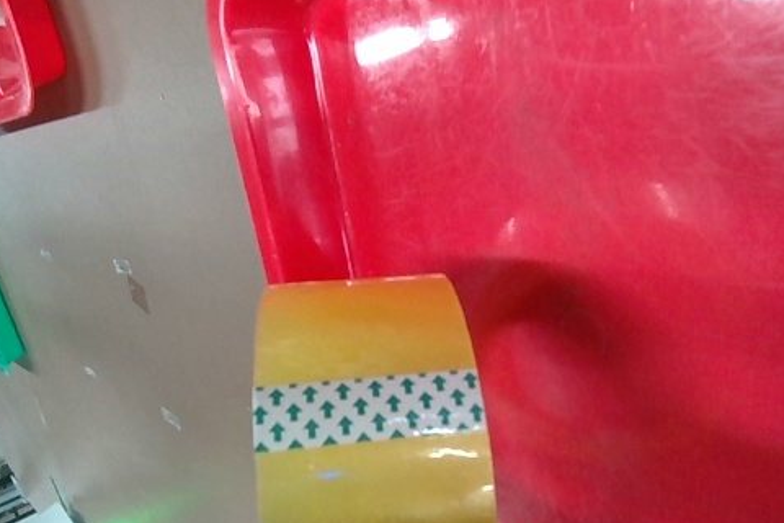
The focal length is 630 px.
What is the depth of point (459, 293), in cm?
22.8
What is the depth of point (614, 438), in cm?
20.2
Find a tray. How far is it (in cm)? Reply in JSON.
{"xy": [667, 156], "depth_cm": 15.7}
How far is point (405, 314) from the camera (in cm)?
14.3
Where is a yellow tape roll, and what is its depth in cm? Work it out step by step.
Pixel: (373, 450)
Endpoints: (259, 491), (490, 473)
Apparent size = sqrt((490 - 259)^2 + (491 - 473)^2) = 232 px
True size: about 4.5 cm
Distance = focal length * true size / apparent size = 630 * 4.5 / 232 = 12.2 cm
